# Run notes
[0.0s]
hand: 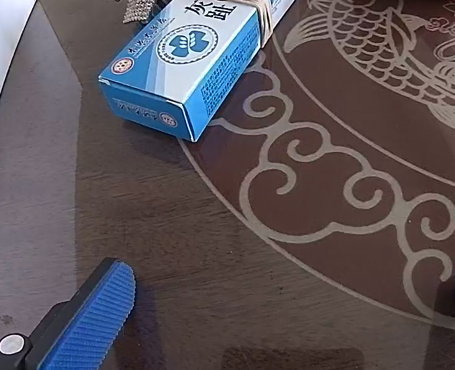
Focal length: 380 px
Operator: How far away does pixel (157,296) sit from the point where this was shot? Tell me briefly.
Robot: About 12.0 cm.
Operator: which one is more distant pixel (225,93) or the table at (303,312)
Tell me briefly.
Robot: Pixel (225,93) is farther.
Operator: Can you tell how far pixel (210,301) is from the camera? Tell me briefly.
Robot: 11.7 cm from the camera.
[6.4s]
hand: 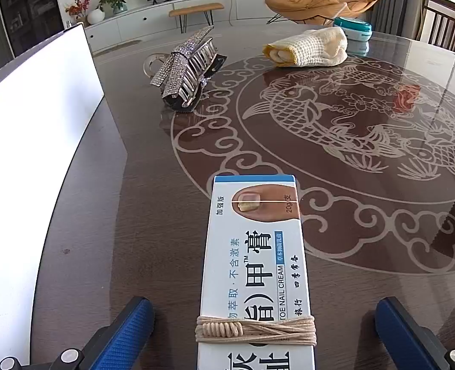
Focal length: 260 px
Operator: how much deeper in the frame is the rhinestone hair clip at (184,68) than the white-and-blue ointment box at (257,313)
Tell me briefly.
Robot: The rhinestone hair clip at (184,68) sits 12.9 cm further back.
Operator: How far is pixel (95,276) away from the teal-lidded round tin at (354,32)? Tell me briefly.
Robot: Estimated: 50.3 cm.
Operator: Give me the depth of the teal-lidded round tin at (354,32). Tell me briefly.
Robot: I'd estimate 37.4 cm.
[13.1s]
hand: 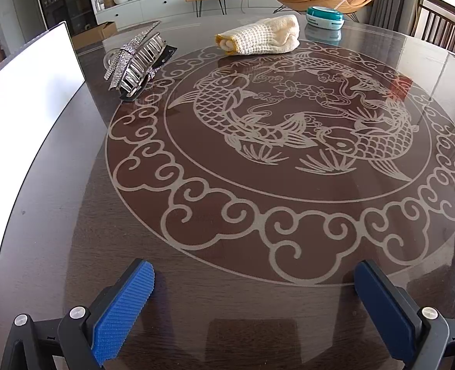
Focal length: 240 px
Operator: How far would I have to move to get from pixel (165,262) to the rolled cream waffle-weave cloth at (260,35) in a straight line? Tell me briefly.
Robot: That's roughly 25.7 cm.
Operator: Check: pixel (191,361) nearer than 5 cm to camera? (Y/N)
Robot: N.
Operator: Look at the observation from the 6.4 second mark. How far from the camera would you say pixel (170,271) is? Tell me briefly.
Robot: 12.7 cm.
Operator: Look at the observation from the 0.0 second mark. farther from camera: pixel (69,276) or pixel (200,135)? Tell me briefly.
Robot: pixel (200,135)
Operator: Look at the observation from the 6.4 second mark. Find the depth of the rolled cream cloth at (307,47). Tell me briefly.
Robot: Its depth is about 25.6 cm.
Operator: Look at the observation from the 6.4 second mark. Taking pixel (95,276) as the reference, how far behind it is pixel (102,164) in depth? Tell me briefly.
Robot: Just about 6.8 cm.
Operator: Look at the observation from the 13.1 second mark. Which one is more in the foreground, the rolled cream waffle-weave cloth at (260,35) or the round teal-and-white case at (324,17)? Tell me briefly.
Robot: the rolled cream waffle-weave cloth
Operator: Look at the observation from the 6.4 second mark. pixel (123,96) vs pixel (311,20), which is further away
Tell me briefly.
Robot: Pixel (311,20), I'd say.
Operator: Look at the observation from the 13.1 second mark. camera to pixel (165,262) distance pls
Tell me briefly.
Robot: 12.1 cm, roughly.
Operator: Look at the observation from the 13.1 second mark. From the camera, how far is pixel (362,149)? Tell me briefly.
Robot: Around 15.7 cm.
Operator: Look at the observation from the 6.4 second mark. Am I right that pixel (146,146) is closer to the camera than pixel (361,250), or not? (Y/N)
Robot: N.
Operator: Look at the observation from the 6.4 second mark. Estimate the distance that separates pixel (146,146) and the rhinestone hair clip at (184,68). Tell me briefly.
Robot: Looks like 7.6 cm.
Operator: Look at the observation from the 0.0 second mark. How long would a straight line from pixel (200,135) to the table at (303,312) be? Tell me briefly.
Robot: That's roughly 7.7 cm.
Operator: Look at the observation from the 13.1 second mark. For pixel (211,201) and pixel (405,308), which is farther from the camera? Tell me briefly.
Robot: Pixel (211,201) is the farther one.
